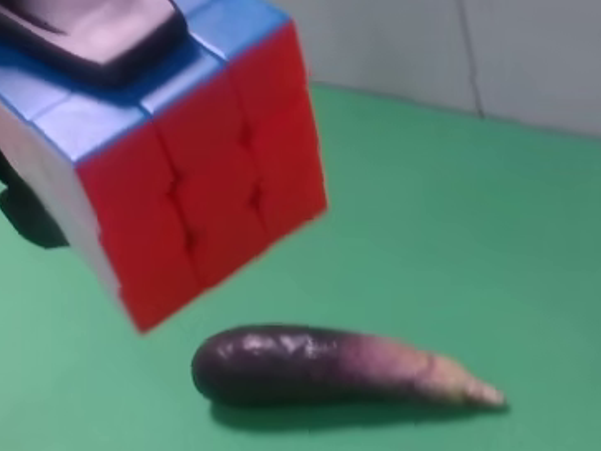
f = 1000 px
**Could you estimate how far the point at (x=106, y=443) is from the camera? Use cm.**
56.0 cm

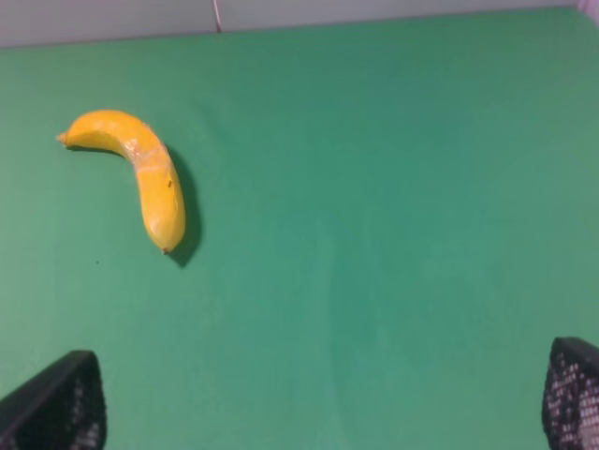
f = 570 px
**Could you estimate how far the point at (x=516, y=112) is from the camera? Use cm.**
57.2 cm

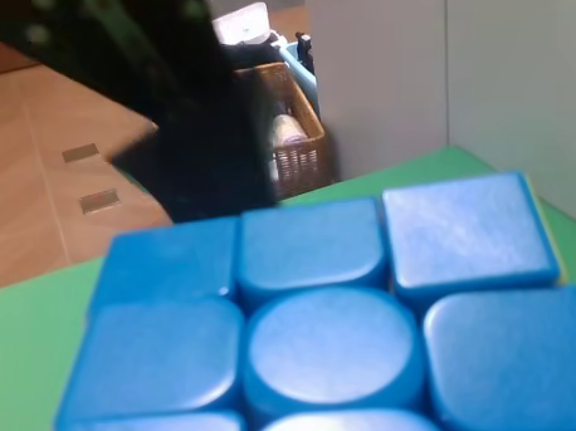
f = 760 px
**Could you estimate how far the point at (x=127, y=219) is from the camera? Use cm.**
200.5 cm

